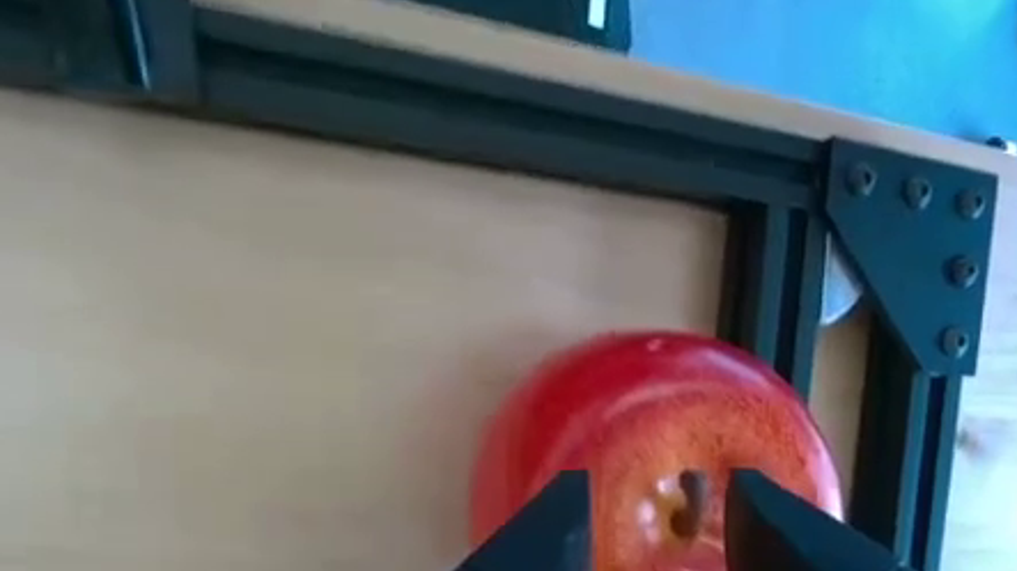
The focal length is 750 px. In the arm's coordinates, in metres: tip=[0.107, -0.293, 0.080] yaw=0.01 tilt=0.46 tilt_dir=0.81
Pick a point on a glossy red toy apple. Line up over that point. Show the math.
Glossy red toy apple: at (653, 409)
Going straight down, the gripper lands at: (500, 447)
Gap right in the image ≈ 0.015 m
Gap up in the image ≈ 0.013 m
Image right, in the arm's axes = (cos(yaw), sin(yaw)) = (cos(0.01), sin(0.01)) = (1.000, 0.010)
Image up, in the arm's axes = (-sin(yaw), cos(yaw)) = (-0.010, 1.000)
Move = gap right × image right + gap up × image up = 0.015 × (1.000, 0.010) + 0.013 × (-0.010, 1.000) = (0.015, 0.013) m
New position = tip + move = (0.107, -0.293) + (0.015, 0.013) = (0.122, -0.280) m
Length of the move = √(0.015² + 0.013²) = 0.01985 m
Lined up before moving (within 0.02 m)? 0.01985 < 0.02, so yes
